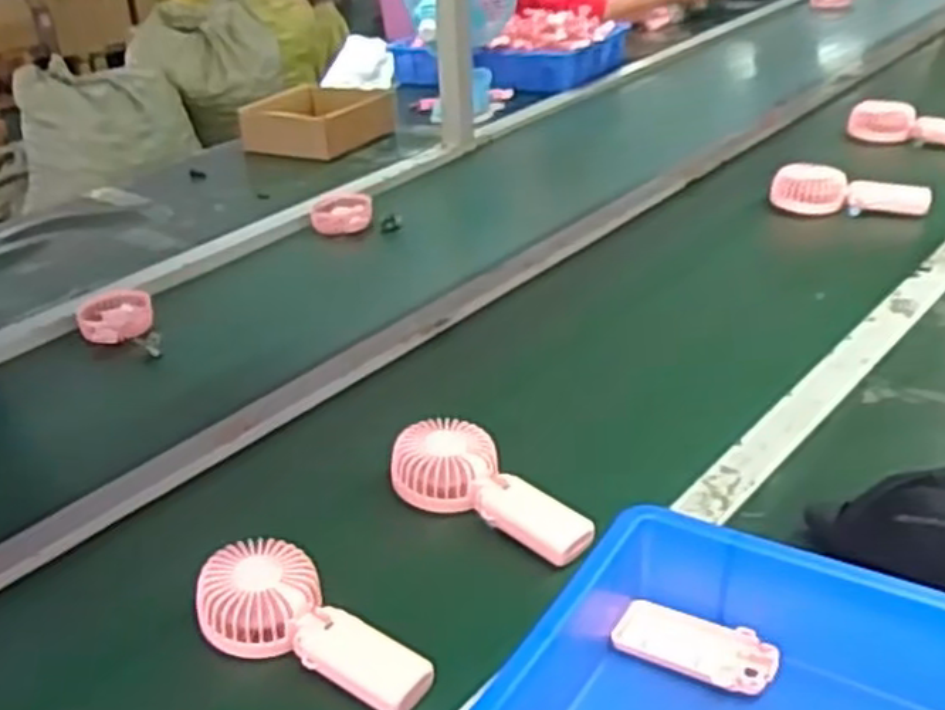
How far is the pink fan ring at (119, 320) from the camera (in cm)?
115.0
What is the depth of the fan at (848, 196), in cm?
125.2
